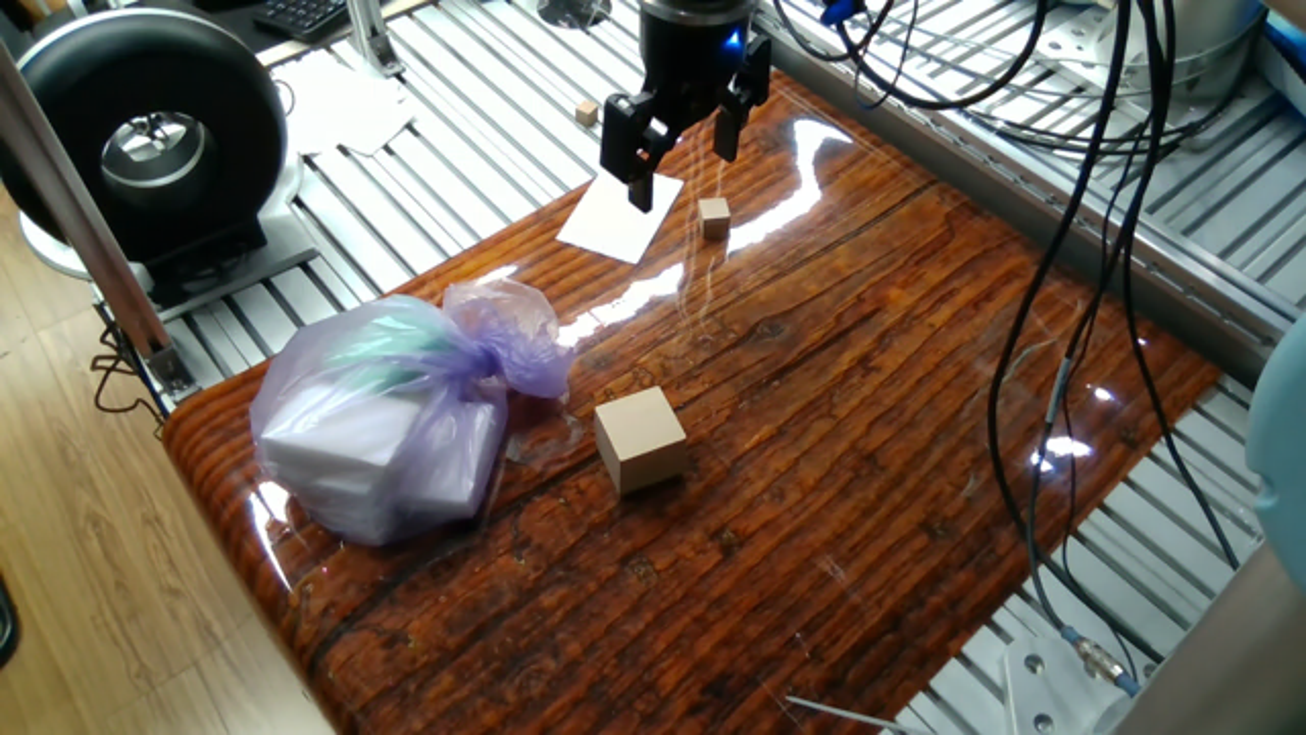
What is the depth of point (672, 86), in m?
0.65
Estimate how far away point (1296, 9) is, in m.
0.35
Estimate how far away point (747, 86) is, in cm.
72.9
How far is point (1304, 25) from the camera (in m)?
0.36
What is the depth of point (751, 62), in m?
0.69
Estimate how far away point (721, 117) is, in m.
0.74
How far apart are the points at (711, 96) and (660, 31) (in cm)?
8.2
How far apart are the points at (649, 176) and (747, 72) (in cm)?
11.3
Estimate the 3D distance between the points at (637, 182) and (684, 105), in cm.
6.7
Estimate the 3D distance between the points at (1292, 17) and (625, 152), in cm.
39.3
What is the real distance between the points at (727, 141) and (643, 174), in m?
0.10
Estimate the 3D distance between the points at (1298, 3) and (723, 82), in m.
0.37
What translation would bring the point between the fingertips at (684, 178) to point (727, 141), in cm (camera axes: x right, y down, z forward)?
3.4, -3.0, 0.5
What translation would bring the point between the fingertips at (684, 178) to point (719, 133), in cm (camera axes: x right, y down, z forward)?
2.8, -3.7, 0.8
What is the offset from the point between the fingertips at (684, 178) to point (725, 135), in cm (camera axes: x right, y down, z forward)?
3.2, -3.4, 0.3
